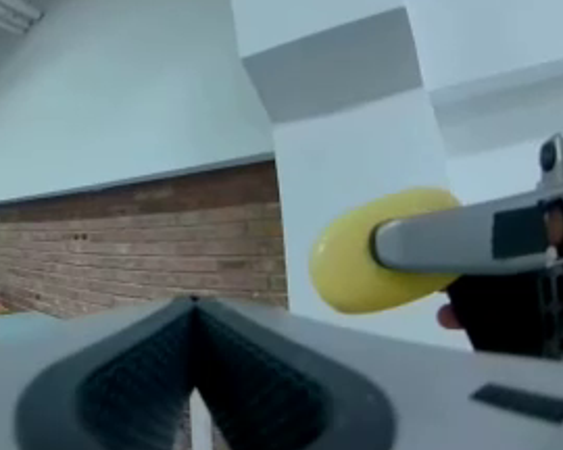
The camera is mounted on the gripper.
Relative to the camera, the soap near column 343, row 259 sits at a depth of 17 centimeters.
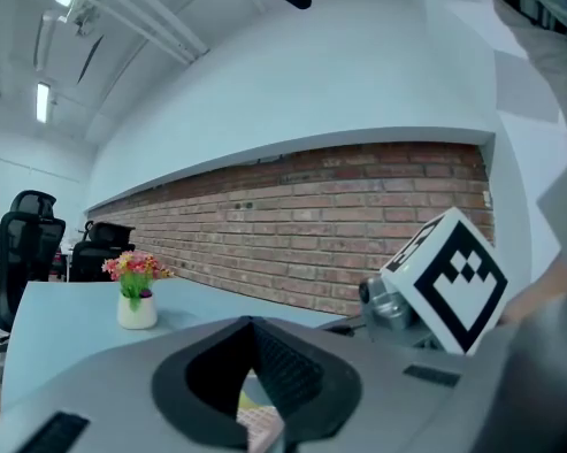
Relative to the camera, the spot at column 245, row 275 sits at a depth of 79 centimeters.
